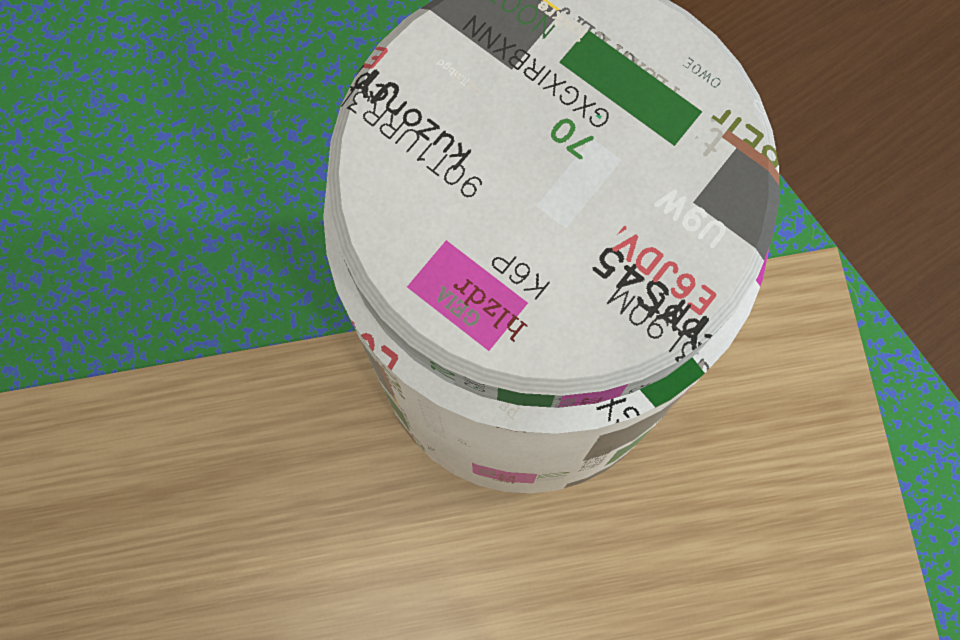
**Find the depth of the jar located at (547,226).
(A) 6.8 in
(B) 4.7 in
(C) 3.3 in**
(A) 6.8 in

**Is the spot at (455,337) less than 3 in away from where the picture was taken?
(A) Yes
(B) No**
(B) No

**Nearer to camera: the spot at (670,334), or the spot at (350,351)?
(A) the spot at (350,351)
(B) the spot at (670,334)**
(B) the spot at (670,334)

